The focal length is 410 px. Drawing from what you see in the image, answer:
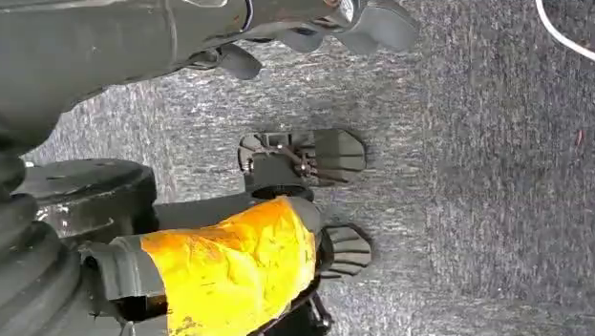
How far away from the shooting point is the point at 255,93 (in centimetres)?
66.3

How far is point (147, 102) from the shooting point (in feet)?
2.40

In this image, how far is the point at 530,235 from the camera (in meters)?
0.57

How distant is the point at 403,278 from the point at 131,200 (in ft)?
1.74

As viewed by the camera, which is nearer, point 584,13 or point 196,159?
point 584,13

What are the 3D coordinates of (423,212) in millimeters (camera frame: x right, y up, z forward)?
(192, -68, 617)

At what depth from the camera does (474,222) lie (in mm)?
596

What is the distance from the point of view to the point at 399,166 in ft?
2.01

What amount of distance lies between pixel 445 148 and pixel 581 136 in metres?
0.17

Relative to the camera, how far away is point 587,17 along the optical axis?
49.5 cm

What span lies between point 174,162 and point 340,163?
12.06 inches

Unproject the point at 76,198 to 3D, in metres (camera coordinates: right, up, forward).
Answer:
(-0.103, -0.014, 0.194)

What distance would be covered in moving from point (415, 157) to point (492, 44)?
0.613 feet

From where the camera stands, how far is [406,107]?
1.941ft

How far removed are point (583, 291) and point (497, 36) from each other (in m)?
0.38

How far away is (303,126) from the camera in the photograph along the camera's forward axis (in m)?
0.65

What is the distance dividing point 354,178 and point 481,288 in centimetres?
25.7

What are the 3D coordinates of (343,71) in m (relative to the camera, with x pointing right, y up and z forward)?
(0.069, 0.145, 0.610)

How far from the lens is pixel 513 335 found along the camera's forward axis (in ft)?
2.01
